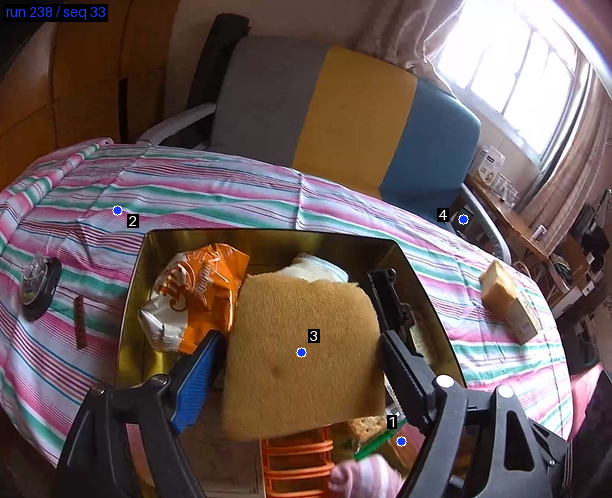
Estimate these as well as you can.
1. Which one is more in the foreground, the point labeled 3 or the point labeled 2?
The point labeled 3.
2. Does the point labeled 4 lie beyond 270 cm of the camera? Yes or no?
No.
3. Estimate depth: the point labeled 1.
~15.2 cm.
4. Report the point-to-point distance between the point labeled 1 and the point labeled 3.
~15.7 cm.
